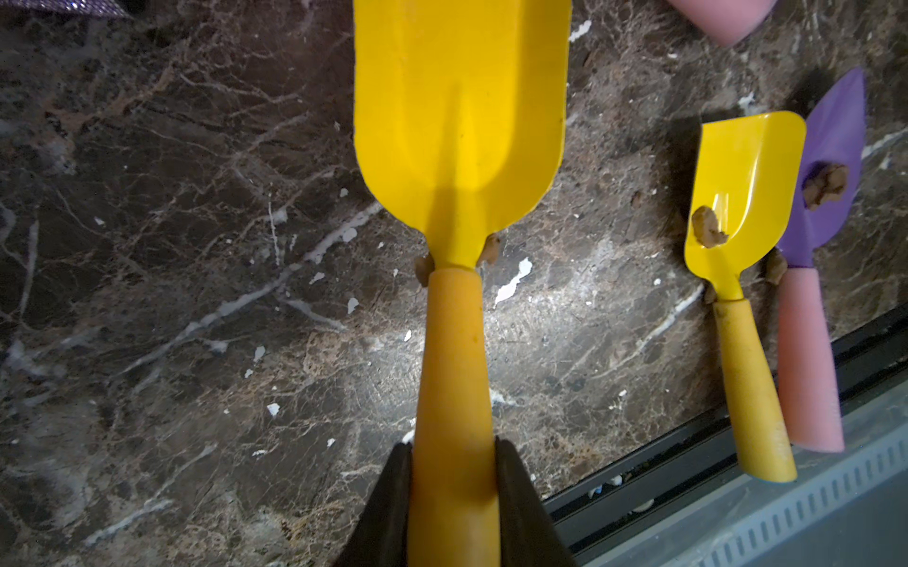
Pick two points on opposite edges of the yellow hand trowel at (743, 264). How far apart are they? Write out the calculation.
Actual span ≈ 19.5 cm
Endpoints: (738, 459), (747, 117)
Span in the image = √((747 - 738)² + (459 - 117)²) = 342 px
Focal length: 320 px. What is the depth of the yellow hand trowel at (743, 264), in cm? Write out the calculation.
Distance = focal length · actual span / span in the image = 320 · 19.5 / 342 = 18.2 cm
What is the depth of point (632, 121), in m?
0.187
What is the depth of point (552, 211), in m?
0.187
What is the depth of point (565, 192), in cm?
18.6
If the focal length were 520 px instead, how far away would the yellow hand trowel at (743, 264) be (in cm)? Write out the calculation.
Distance = focal length · actual span / span in the image = 520 · 19.5 / 342 = 29.6 cm
